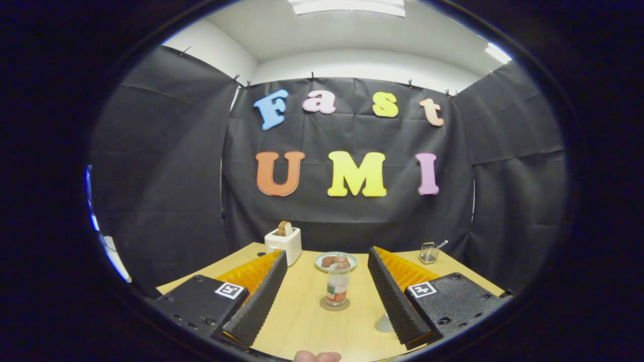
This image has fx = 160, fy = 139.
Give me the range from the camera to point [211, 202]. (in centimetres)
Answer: 86.4 cm
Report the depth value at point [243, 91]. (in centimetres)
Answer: 106.4 cm
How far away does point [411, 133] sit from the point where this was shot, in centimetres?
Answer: 95.3 cm
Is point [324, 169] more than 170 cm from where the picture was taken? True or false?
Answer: false
